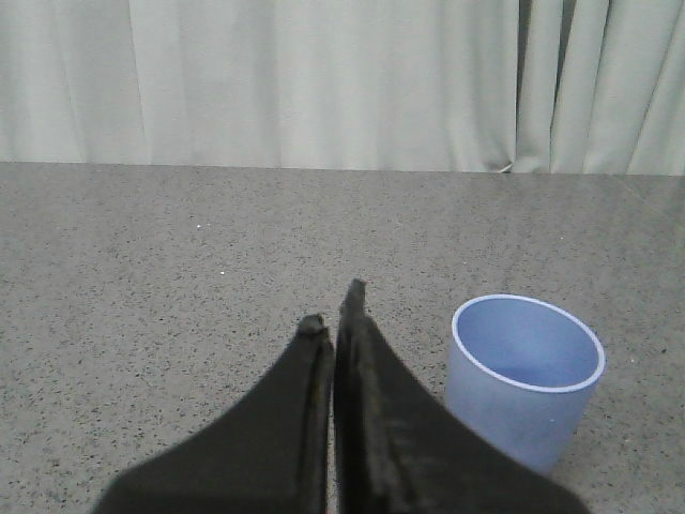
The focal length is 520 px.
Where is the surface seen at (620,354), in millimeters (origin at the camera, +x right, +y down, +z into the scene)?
(228, 100, 437)

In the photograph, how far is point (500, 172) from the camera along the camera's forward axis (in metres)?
0.783

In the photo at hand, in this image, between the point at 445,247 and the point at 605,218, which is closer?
the point at 445,247

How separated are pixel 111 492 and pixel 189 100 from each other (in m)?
0.707

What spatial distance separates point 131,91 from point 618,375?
64.5 centimetres

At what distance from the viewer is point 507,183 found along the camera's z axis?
0.747 meters

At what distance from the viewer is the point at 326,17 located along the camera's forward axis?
0.680 m

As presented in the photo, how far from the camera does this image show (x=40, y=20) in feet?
2.148

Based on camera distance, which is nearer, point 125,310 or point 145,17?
point 125,310

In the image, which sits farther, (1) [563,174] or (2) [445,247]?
(1) [563,174]

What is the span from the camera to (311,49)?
69.6 cm

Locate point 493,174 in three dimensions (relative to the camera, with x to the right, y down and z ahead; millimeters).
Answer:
(222, -88, 777)

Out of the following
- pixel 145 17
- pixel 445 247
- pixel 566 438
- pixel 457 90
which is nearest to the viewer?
pixel 566 438

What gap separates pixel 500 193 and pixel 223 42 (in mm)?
415

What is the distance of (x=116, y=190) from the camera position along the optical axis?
2.213 feet

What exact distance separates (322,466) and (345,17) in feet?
2.215

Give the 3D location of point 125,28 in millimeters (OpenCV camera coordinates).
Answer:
(-271, -255, 659)

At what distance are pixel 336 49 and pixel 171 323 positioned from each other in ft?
1.407

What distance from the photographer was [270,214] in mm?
634

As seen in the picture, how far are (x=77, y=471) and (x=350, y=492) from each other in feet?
1.008

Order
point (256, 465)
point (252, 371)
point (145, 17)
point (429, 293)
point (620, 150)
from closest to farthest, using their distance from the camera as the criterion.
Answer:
point (256, 465)
point (252, 371)
point (429, 293)
point (145, 17)
point (620, 150)

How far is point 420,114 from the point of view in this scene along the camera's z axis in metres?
0.739

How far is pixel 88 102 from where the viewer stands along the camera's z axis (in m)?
0.705
